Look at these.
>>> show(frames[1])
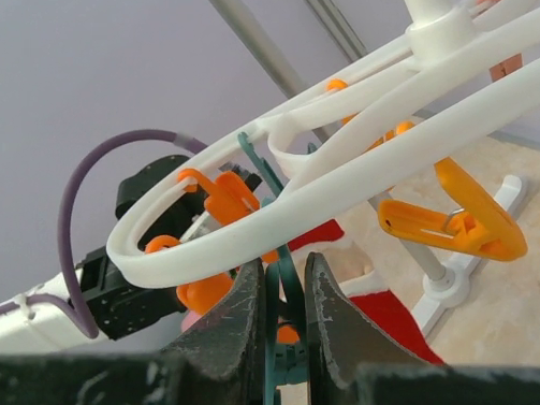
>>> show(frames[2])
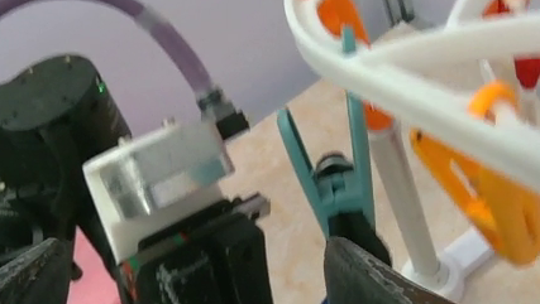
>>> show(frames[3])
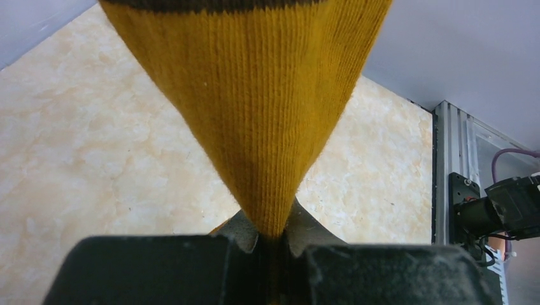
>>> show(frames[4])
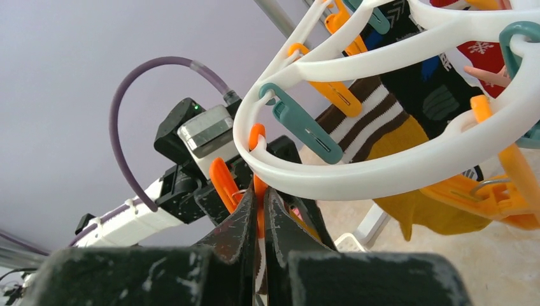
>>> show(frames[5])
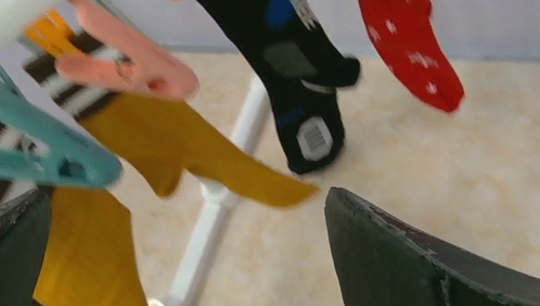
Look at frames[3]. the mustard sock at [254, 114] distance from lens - 57 millimetres
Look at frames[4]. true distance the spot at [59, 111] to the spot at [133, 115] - 161 millimetres
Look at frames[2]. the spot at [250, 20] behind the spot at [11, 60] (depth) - 126 millimetres
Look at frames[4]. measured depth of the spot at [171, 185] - 376 millimetres
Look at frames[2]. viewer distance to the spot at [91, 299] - 677 millimetres
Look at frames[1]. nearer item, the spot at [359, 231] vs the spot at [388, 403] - The spot at [388, 403]
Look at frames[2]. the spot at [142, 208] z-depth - 199 millimetres
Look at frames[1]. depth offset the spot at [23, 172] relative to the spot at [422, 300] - 136 millimetres
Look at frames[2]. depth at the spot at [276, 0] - 796 millimetres
